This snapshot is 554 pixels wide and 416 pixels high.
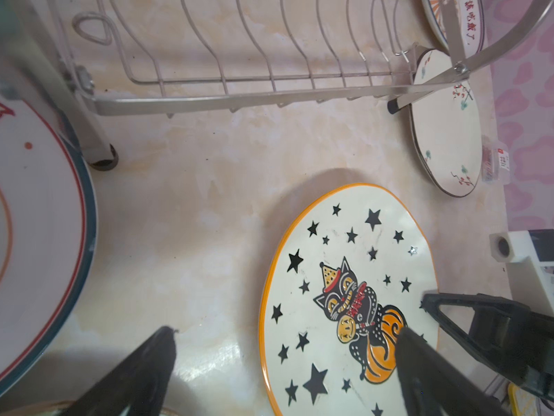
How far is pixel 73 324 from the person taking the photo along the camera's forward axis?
5.39 inches

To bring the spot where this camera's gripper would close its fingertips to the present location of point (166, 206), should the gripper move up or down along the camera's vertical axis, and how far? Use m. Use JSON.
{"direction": "up", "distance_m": 0.052}

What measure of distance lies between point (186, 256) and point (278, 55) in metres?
0.183

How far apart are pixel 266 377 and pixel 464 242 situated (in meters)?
0.380

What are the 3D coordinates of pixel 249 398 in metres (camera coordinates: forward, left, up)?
(0.183, 0.021, -0.140)

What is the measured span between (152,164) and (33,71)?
100 millimetres

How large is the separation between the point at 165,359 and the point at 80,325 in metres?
0.088

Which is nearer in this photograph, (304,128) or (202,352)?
(202,352)

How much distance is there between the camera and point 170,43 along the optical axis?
0.559 ft

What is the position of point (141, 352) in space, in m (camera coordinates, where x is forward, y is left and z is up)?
(0.079, 0.045, -0.045)

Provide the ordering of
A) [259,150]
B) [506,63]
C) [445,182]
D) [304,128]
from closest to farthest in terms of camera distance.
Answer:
[259,150] < [304,128] < [445,182] < [506,63]

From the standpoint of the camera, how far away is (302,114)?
0.224 metres

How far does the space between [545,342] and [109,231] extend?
0.359 meters

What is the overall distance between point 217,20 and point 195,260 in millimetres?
178

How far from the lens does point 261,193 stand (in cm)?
19.8

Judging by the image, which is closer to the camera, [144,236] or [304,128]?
[144,236]

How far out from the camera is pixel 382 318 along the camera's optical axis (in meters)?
0.241

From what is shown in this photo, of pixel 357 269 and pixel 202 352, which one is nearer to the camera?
pixel 202 352

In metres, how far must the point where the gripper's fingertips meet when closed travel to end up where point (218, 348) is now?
0.103

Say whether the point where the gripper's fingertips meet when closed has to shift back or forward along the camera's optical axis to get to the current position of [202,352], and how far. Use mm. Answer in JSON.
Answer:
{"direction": "forward", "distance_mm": 75}

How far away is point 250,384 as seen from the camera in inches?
7.25

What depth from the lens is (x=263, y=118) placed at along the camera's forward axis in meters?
0.204

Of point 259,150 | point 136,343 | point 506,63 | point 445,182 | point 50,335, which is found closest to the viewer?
point 50,335

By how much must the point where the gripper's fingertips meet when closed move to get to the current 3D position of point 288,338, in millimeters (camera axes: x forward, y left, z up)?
(95, -8, -48)

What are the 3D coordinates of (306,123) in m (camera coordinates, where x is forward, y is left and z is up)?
(0.226, -0.029, 0.077)

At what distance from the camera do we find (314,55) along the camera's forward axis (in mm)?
236

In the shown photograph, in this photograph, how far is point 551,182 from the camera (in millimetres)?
455
